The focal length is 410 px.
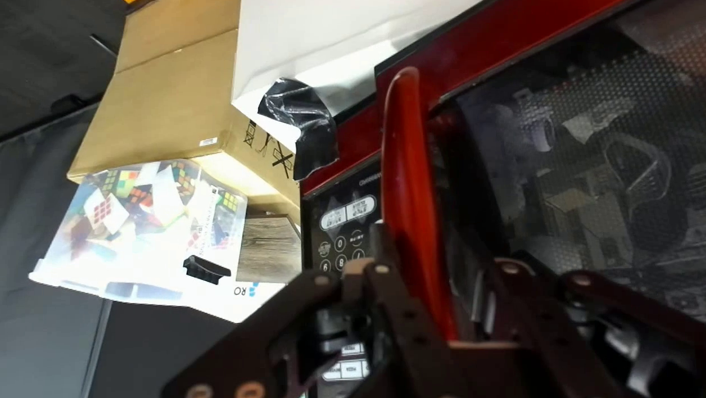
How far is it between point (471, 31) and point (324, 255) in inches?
6.64

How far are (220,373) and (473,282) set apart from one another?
0.304 feet

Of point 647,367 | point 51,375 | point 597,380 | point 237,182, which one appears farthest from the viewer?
point 51,375

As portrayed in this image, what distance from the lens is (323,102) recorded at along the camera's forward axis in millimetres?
318

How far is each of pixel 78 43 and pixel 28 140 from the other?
0.603 meters

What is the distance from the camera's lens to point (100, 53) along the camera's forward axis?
1492 mm

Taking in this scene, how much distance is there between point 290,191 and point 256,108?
2.463 ft

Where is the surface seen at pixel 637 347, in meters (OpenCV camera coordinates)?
(0.073, 0.038, 0.106)

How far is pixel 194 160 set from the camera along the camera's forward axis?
903 millimetres

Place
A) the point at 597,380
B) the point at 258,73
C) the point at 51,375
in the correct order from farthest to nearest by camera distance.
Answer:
1. the point at 51,375
2. the point at 258,73
3. the point at 597,380

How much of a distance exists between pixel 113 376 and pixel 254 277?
537mm

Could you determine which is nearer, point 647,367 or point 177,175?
point 647,367

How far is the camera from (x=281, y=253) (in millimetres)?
1168

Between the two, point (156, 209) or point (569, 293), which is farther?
point (156, 209)

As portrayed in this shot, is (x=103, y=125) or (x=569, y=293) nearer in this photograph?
(x=569, y=293)

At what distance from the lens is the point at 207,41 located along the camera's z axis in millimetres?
1057

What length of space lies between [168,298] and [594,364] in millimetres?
952

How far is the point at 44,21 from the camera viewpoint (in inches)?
54.33

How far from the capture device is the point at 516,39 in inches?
8.29

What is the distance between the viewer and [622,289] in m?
0.116

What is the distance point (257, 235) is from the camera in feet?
3.686

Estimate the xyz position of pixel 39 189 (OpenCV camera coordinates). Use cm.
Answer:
(-119.2, -3.7, 157.4)

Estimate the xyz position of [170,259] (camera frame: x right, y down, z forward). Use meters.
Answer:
(-0.375, 0.124, 0.851)
